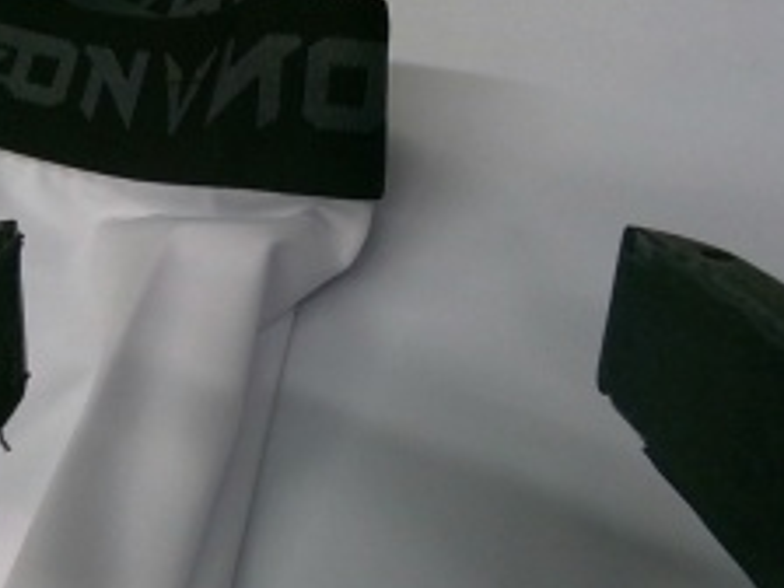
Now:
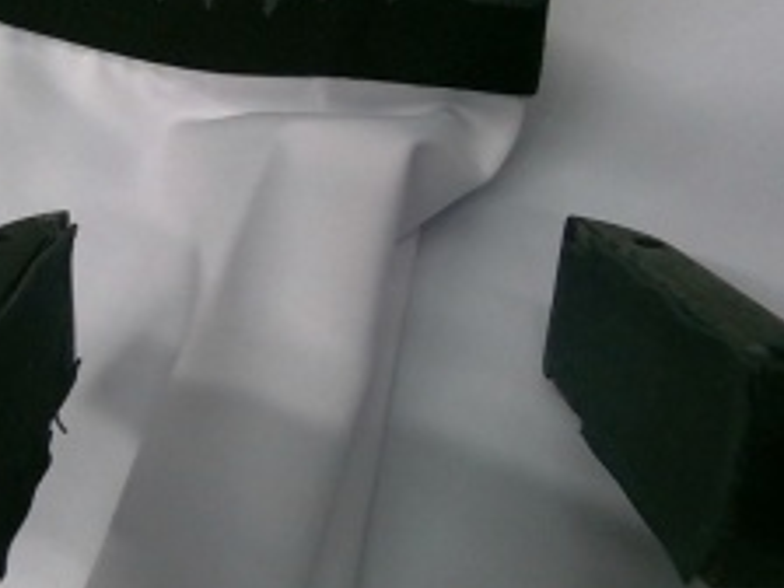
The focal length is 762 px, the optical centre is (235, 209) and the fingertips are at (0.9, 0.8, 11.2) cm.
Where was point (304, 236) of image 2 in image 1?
[186, 319]
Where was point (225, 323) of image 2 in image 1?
[121, 390]
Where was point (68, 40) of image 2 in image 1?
[15, 151]
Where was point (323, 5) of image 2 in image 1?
[209, 129]
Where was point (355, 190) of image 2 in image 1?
[231, 282]
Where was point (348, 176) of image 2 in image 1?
[226, 270]
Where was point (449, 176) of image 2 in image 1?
[311, 267]
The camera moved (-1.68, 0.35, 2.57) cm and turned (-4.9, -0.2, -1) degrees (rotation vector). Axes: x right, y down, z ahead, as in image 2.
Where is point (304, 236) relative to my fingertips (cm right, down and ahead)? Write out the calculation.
Same point in image 1: (186, 319)
Lens distortion: small
Corrected for the turn = (186, 319) rotated by (4.9, 0.2, 1) degrees = (188, 252)
Disparity in x = 188 - 304 = -116 px
Pixels from centre = 188 - 235 = -47 px
Depth = (focal length * move right - pixels from centre * move ahead) / disparity = (762 * (-1.68) - (-47) * 2.57) / (-116) = (-1280.16 - (-120.79)) / (-116) = -1159.37 / (-116) = 10.0 cm
Right of the camera = (x - centre x) * depth / focal length = (304 - 235) * 10.0 / 762 = 0.9 cm
Down from the camera = (y - centre y) * depth / focal length = (236 - 209) * 10.0 / 762 = 0.4 cm
Offset = (right, down, depth) - fingertips = (0.9, 0.4, 10.0) - (0.9, 0.8, 11.2) = (0.0, -0.4, -1.2) cm
Is that point where the fingertips would close? yes
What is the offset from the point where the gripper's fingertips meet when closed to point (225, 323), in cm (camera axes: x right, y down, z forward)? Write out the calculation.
Same point in image 1: (121, 390)
Lens distortion: small
Corrected for the turn = (121, 390) rotated by (4.9, 0.2, 1) degrees = (123, 320)
Disparity in x = 123 - 225 = -102 px
Pixels from centre = 123 - 235 = -112 px
Depth = (focal length * move right - pixels from centre * move ahead) / disparity = (762 * (-1.68) - (-112) * 2.57) / (-102) = (-1280.16 - (-287.84)) / (-102) = -992.32 / (-102) = 9.7 cm
Right of the camera = (x - centre x) * depth / focal length = (225 - 235) * 9.7 / 762 = -0.1 cm
Down from the camera = (y - centre y) * depth / focal length = (323 - 209) * 9.7 / 762 = 1.5 cm
Offset = (right, down, depth) - fingertips = (-0.1, 1.5, 9.7) - (0.9, 0.8, 11.2) = (-1.0, 0.7, -1.5) cm
Is that point where the fingertips would close? yes
